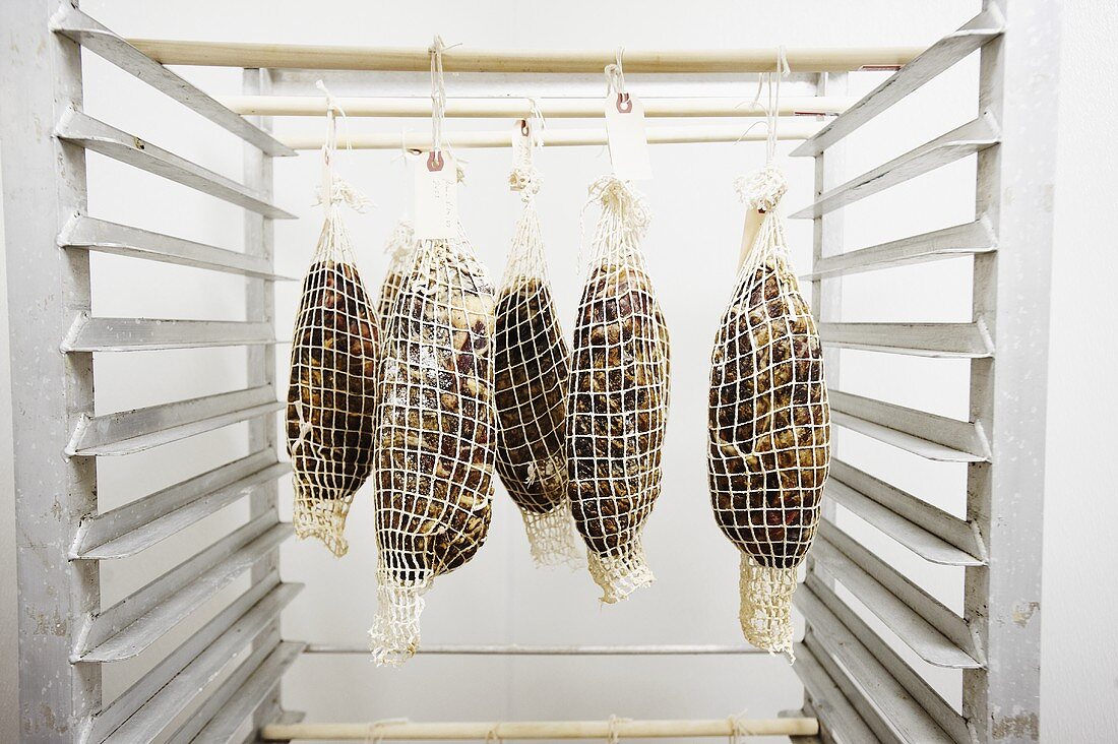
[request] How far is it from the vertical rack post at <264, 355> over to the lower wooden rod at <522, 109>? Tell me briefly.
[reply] Roughly 35.0 cm in a straight line.
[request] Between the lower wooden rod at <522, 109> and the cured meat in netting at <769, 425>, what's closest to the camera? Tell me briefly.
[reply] I'd say the cured meat in netting.
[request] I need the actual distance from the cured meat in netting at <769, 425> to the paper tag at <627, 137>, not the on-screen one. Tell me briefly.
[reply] I'd say 20.4 cm.
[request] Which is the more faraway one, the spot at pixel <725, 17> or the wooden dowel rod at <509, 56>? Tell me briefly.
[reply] That's the spot at pixel <725, 17>.
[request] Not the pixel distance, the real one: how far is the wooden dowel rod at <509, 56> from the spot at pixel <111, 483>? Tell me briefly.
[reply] ~61.7 cm
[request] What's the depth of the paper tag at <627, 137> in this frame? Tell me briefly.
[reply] I'd estimate 52.6 cm.
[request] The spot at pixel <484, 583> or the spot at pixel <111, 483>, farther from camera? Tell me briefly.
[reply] The farther one is the spot at pixel <484, 583>.
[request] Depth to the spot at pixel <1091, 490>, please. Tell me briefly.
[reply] I'd say 93.2 cm.
